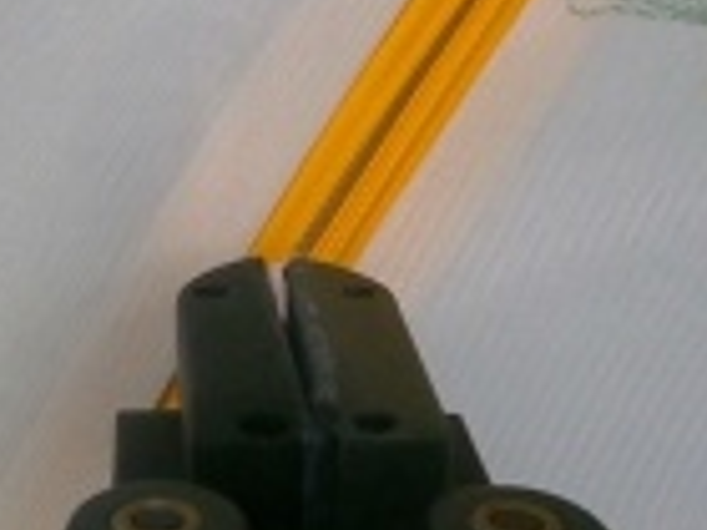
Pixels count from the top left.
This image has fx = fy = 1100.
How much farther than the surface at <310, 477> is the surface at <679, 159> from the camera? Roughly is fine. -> 5 cm
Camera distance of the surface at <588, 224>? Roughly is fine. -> 12 cm
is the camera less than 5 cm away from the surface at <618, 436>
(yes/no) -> No
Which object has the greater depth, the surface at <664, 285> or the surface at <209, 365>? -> The surface at <664, 285>
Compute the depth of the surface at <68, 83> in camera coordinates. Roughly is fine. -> 11 cm
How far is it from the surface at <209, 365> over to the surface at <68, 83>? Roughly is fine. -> 4 cm
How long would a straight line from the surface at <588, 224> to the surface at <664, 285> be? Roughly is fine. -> 1 cm
